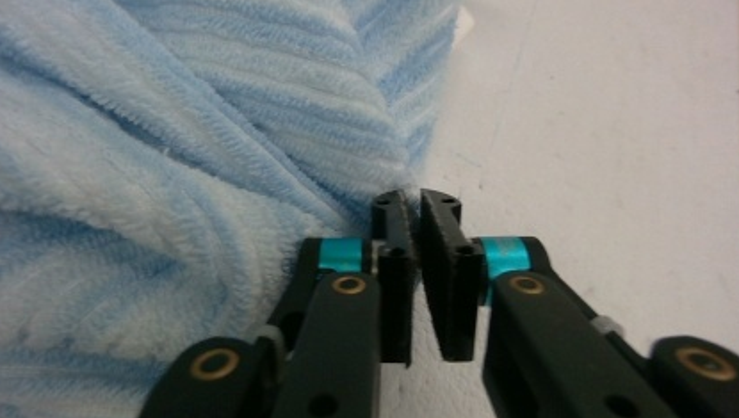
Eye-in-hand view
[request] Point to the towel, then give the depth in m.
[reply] [171, 157], 0.093 meters
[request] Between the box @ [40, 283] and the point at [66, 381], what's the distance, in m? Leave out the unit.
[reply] can't see any box
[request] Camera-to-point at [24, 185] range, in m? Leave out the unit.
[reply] 0.078
